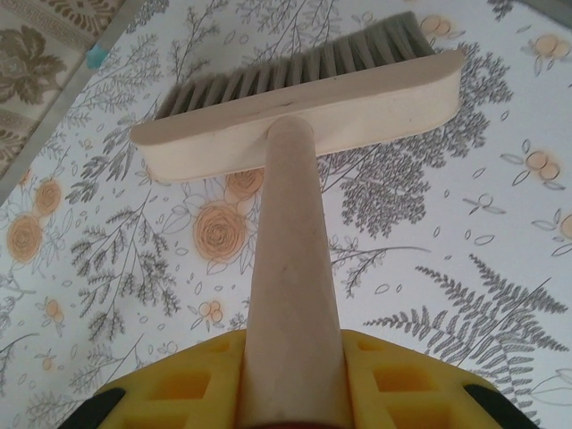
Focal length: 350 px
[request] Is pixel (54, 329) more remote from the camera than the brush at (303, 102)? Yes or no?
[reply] Yes.
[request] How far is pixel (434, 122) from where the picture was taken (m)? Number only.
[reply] 0.148
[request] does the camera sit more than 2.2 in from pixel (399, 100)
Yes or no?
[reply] Yes.
